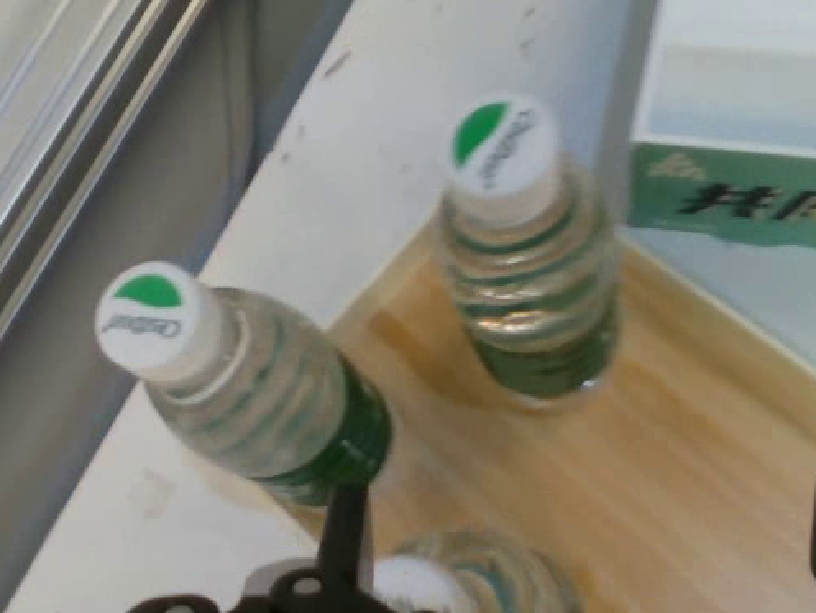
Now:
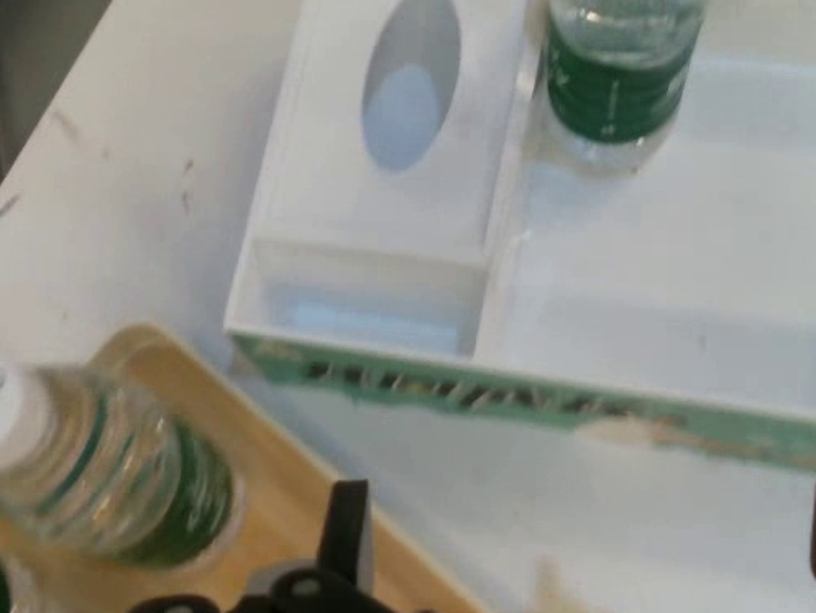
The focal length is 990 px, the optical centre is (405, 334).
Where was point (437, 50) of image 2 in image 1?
out of view
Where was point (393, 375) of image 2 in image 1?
[804, 195]
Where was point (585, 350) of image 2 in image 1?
out of view
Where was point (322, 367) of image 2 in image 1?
[721, 190]
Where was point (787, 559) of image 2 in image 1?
out of view
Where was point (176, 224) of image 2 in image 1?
[517, 72]
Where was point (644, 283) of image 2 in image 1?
out of view
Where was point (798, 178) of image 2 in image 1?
out of view
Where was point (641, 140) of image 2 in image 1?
out of view
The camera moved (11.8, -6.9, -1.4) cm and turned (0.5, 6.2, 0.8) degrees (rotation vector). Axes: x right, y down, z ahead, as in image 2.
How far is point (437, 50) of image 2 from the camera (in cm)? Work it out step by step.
Match in image 1: out of view, so can't triangulate
Depth by eye ≈ 47.8 cm
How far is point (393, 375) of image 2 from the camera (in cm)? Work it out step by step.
Match in image 1: (804, 195)
Lens distortion: small
With the camera's turn undone = (804, 195) rotated by (-0.5, -6.2, -0.8) degrees = (682, 204)
Disparity in x = 682 − 393 = 289 px
Pixels from centre = 682 − 405 = 277 px
Depth = (focal length × move right − pixels from centre × move ahead) ÷ disparity = (990 × 11.8 − 277 × (-1.4)) ÷ 289 = (11682 − (-387.8)) ÷ 289 = 12069.8 ÷ 289 = 41.8 cm
